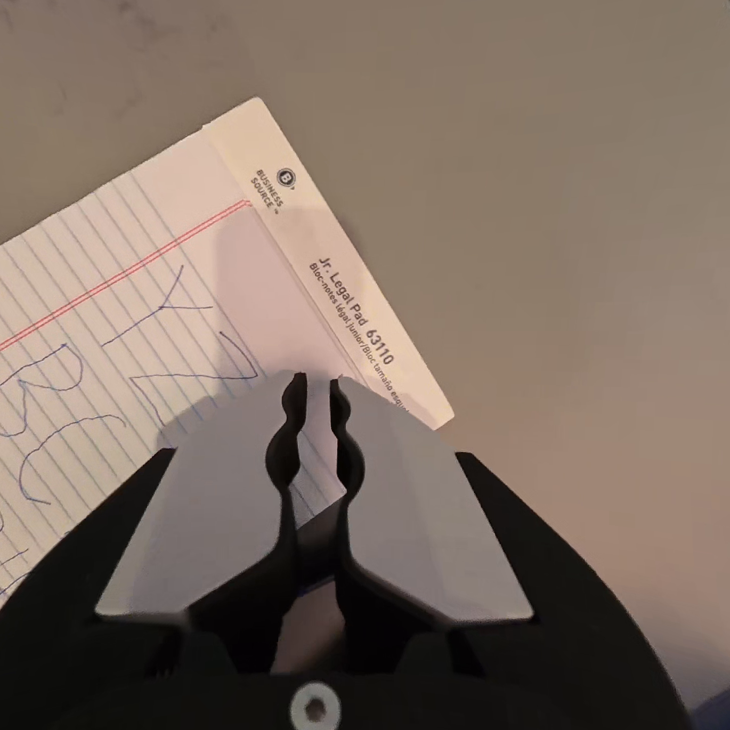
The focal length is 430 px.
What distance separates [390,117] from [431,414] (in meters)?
0.106

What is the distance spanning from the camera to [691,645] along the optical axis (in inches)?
7.17

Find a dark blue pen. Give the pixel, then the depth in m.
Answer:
(315, 538), 0.146 m

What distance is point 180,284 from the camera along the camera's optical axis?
14.1 cm

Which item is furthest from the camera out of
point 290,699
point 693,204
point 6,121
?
point 693,204

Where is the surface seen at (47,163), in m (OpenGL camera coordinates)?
(-0.102, 0.063, -0.134)

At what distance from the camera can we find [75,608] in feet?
0.177

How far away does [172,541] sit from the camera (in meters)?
0.066

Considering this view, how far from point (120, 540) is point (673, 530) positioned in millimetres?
207

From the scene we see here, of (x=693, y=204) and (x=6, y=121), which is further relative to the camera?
(x=693, y=204)

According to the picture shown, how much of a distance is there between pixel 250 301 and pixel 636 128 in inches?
6.37

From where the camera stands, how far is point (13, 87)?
133mm

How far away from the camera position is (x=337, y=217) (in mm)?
157

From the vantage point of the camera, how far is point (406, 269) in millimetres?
162

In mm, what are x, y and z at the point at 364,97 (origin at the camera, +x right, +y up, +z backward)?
(-2, 91, -162)

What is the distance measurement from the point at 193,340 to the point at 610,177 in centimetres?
16.8

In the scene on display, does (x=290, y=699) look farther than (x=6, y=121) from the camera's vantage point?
No

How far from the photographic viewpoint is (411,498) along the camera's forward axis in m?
0.081
